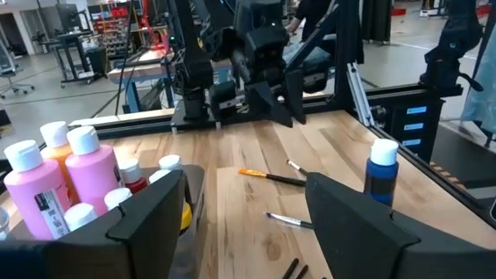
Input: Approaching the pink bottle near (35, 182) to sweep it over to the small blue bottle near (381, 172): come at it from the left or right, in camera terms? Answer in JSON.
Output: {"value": "left"}
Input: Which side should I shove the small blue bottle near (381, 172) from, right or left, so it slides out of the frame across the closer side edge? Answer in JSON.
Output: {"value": "left"}
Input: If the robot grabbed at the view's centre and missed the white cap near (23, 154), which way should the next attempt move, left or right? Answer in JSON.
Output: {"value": "left"}
